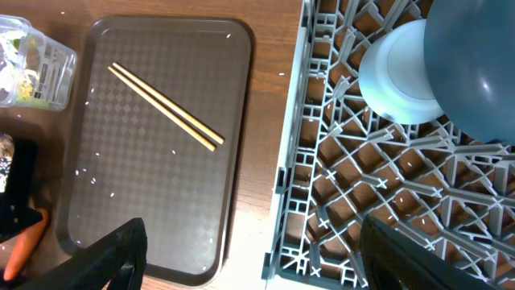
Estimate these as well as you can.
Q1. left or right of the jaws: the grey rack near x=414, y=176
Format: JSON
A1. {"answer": "right"}

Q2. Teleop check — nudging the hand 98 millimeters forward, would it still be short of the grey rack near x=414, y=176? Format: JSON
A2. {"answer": true}

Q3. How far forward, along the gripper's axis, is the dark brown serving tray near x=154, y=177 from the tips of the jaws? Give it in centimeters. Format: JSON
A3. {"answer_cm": 28.6}

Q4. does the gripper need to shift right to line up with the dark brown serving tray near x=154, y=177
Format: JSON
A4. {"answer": false}

